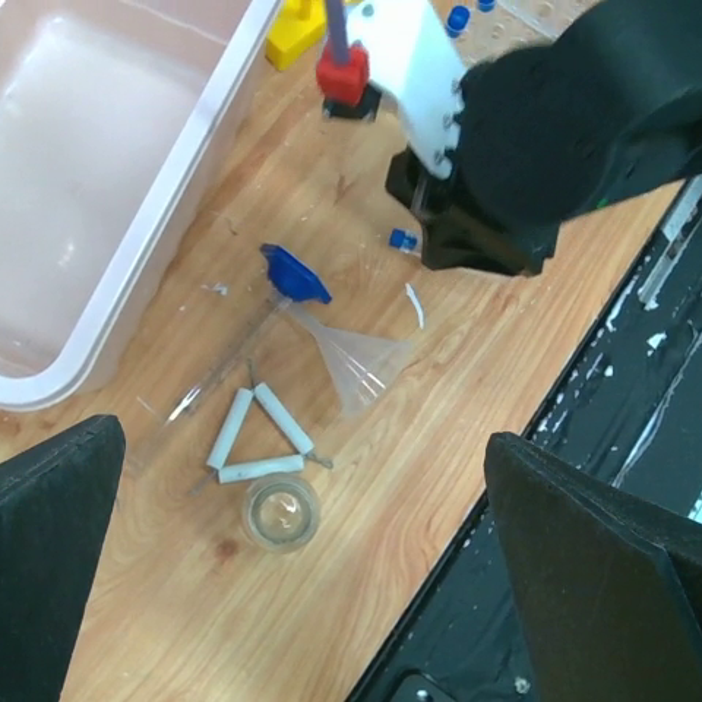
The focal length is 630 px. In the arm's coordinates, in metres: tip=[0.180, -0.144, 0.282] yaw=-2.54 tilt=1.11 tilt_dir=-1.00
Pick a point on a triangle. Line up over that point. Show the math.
Triangle: at (233, 427)
Going straight down, the gripper lands at: (282, 480)
Error right in the picture ≈ -0.032 m
Error up in the picture ≈ 0.033 m
Picture right, in the arm's axes = (cos(yaw), sin(yaw)) = (cos(-2.54), sin(-2.54)) = (-0.824, -0.566)
Picture up, in the arm's axes = (-sin(yaw), cos(yaw)) = (0.566, -0.824)
Move = error right · picture right + error up · picture up = -0.032 · (-0.824, -0.566) + 0.033 · (0.566, -0.824) = (0.045, -0.009) m
Target = tip + move = (0.180, -0.144) + (0.045, -0.009) = (0.225, -0.153) m
Length of the move = √(0.045² + (-0.009)²) = 0.046 m
Lined up before the move (within 0.02 m)? 0.046 ≥ 0.02, so no
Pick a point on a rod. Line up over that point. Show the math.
Rod: at (284, 419)
Going straight down, the gripper lands at: (282, 480)
Error right in the picture ≈ 0.001 m
Error up in the picture ≈ 0.040 m
Picture right, in the arm's axes = (cos(yaw), sin(yaw)) = (cos(-2.54), sin(-2.54)) = (-0.824, -0.566)
Picture up, in the arm's axes = (-sin(yaw), cos(yaw)) = (0.566, -0.824)
Move = error right · picture right + error up · picture up = 0.001 · (-0.824, -0.566) + 0.040 · (0.566, -0.824) = (0.022, -0.034) m
Target = tip + move = (0.180, -0.144) + (0.022, -0.034) = (0.202, -0.178) m
Length of the move = √(0.022² + (-0.034)²) = 0.040 m
Lined up before the move (within 0.02 m)? 0.040 ≥ 0.02, so no
